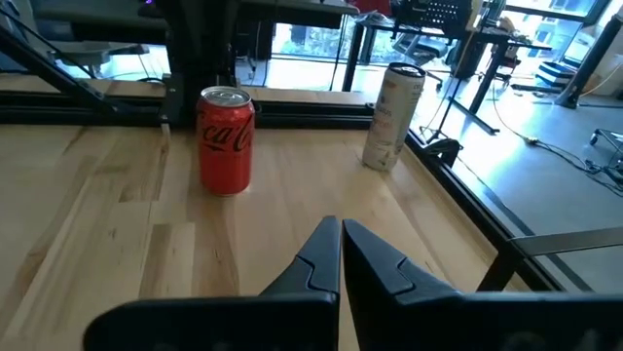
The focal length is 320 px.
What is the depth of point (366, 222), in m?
0.407
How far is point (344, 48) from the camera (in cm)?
348.8
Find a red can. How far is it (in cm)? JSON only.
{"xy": [226, 112], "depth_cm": 33.8}
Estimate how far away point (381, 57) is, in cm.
366.2
